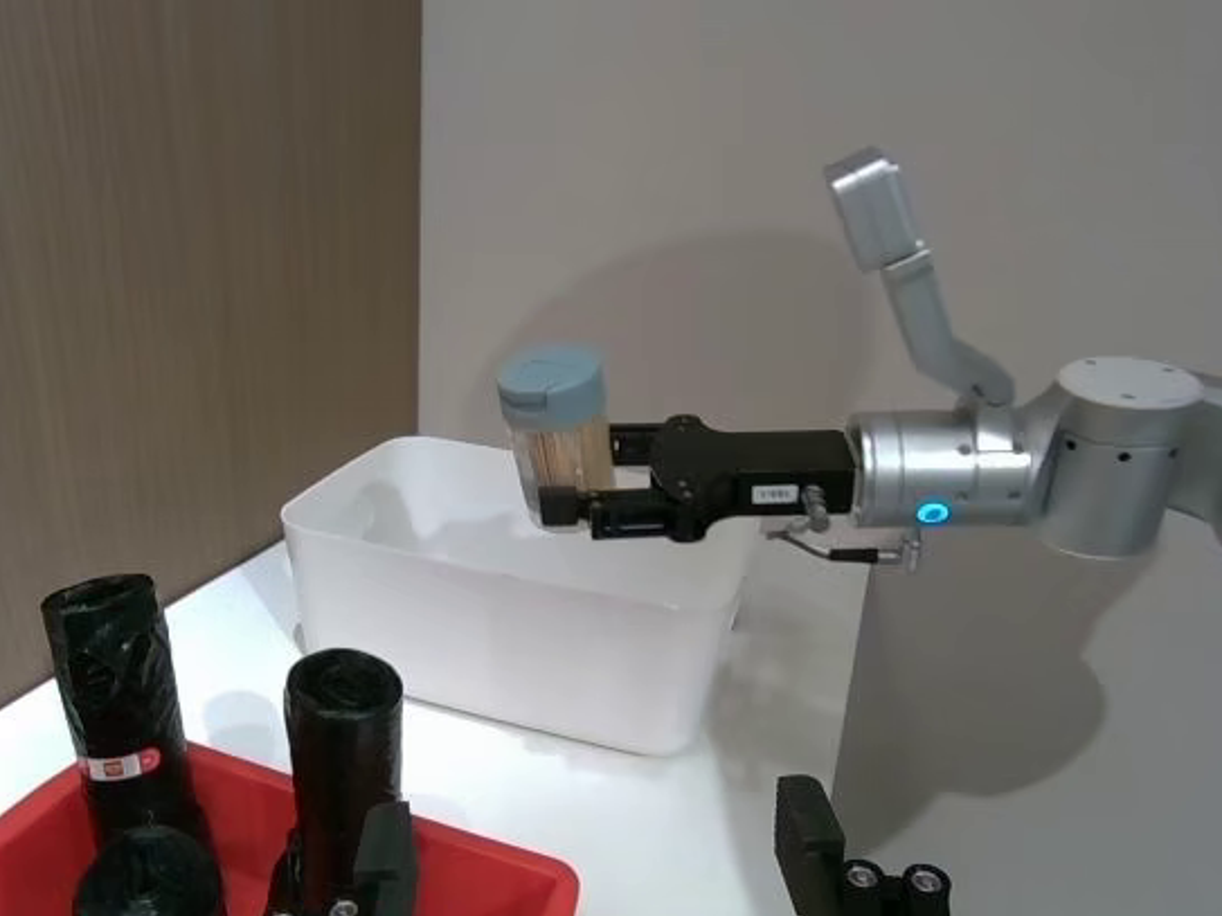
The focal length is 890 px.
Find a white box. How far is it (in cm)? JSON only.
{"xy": [523, 624], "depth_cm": 52.5}
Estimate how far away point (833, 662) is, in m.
0.666
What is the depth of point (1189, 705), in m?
0.803
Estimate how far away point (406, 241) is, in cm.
86.9
